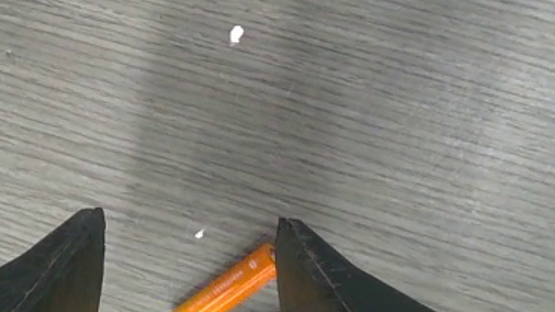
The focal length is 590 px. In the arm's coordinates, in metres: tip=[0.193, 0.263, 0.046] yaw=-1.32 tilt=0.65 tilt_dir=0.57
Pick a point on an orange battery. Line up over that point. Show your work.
Orange battery: pixel (254, 271)
Spot straight below the gripper: (214, 191)
Offset right in the image ≈ 0.013 m
Offset up in the image ≈ -0.025 m
Image right, in the arm's axes = (cos(yaw), sin(yaw)) = (cos(-1.32), sin(-1.32)) = (0.248, -0.969)
Image up, in the arm's axes = (-sin(yaw), cos(yaw)) = (0.969, 0.248)
Move = offset right × image right + offset up × image up = 0.013 × (0.248, -0.969) + (-0.025) × (0.969, 0.248) = (-0.021, -0.019) m
New position = tip + move = (0.193, 0.263) + (-0.021, -0.019) = (0.172, 0.244) m
Length of the move = √((-0.021)² + (-0.019)²) = 0.028 m
Already lined up (within 0.02 m)? 0.028 ≥ 0.02, so no
